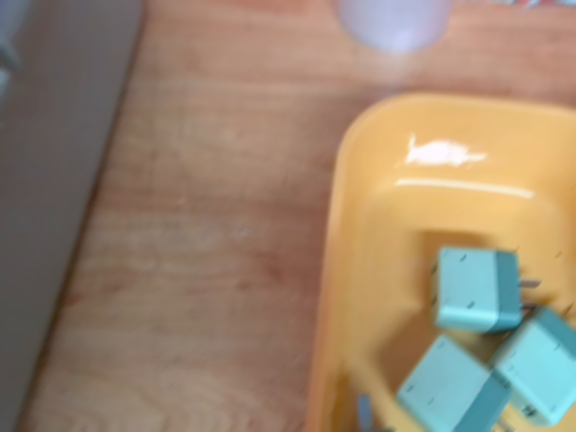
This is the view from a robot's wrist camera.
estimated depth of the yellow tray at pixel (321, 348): 176mm
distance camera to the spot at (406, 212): 268mm
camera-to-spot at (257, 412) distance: 228mm
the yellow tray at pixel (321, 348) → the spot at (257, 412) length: 76mm
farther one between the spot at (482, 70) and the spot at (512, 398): the spot at (482, 70)
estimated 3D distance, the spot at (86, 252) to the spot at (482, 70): 307mm
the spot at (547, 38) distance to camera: 335mm
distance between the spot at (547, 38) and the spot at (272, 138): 242mm
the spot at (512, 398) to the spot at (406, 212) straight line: 121mm
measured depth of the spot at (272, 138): 312mm
